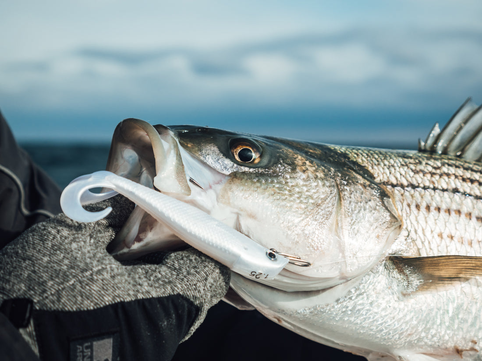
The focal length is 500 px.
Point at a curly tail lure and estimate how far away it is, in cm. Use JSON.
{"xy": [176, 221], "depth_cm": 28.1}
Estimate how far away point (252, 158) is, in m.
0.34
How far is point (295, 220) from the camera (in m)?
0.33
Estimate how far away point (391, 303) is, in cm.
36.1
